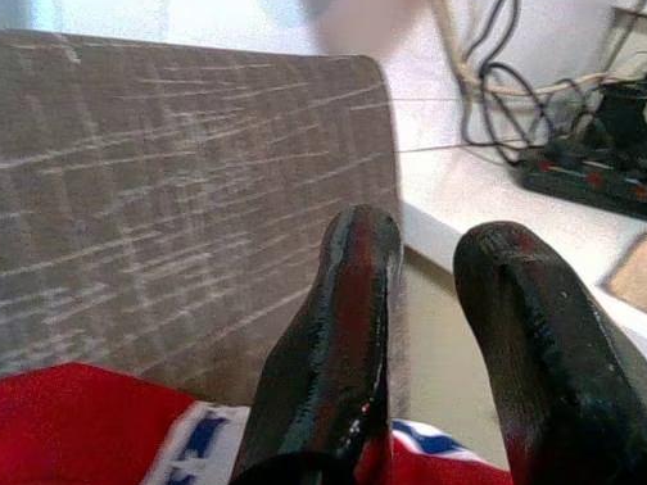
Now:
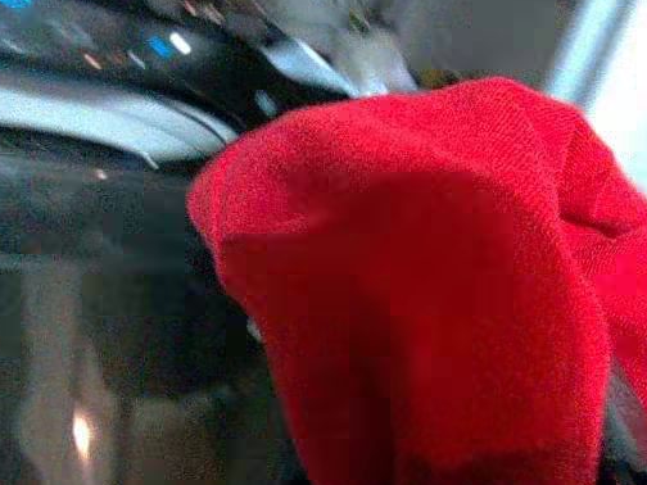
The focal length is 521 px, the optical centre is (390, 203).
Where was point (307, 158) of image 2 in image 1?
out of view
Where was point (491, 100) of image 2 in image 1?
moved
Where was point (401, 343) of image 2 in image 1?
out of view
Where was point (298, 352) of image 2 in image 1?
moved
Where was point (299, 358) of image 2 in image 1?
moved
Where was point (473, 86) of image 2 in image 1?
moved
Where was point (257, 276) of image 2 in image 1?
out of view
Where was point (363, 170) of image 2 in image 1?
out of view
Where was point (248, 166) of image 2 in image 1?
out of view
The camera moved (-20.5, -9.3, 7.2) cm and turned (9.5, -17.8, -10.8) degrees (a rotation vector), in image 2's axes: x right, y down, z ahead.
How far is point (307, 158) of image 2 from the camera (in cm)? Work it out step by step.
Match in image 1: out of view, so can't triangulate
Estimated depth ≈ 6.6 cm
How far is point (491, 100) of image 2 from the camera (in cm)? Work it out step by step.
Match in image 1: it moved, so can't triangulate
Estimated depth ≈ 6.8 cm
